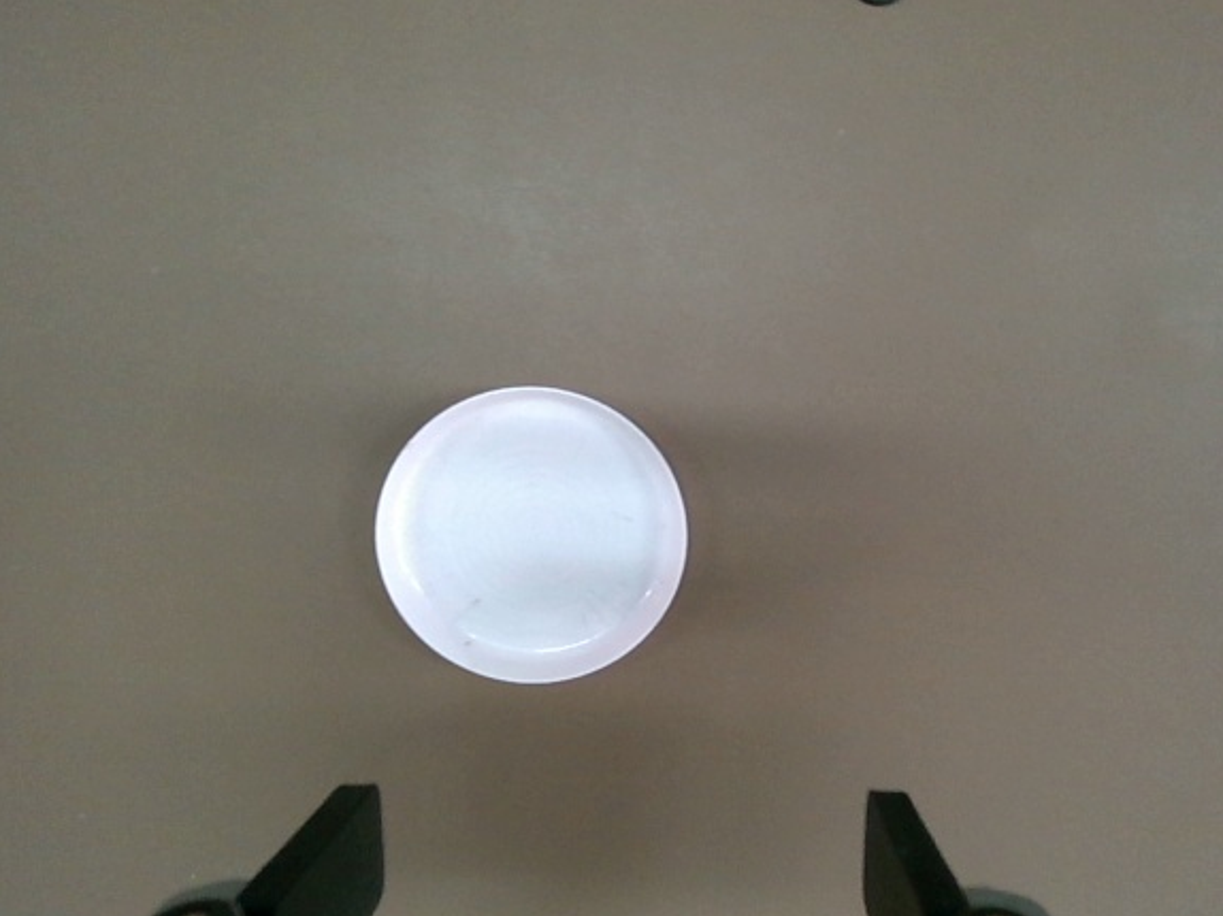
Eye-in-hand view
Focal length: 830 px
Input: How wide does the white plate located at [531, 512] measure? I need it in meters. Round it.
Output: About 0.18 meters across.
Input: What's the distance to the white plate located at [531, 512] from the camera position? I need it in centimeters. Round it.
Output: 51 centimeters, roughly.
